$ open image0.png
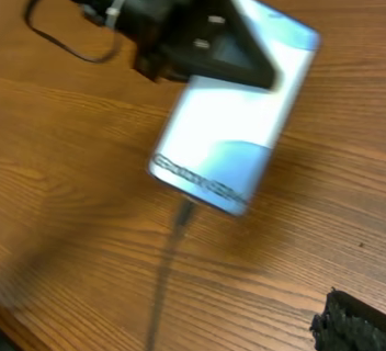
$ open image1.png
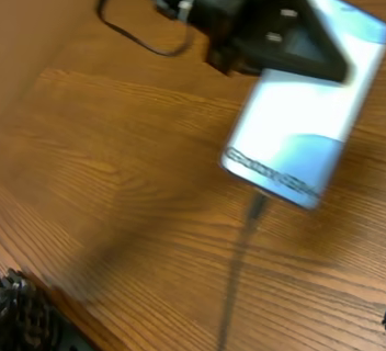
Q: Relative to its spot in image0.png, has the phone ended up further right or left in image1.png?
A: right
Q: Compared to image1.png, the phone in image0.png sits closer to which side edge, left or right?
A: left
